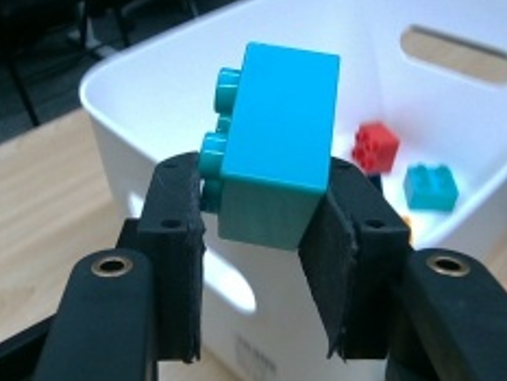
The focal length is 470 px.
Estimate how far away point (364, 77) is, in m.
0.384
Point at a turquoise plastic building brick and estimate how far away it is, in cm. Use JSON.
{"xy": [275, 146], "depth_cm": 9.6}
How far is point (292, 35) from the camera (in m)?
0.334
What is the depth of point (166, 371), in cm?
27.7
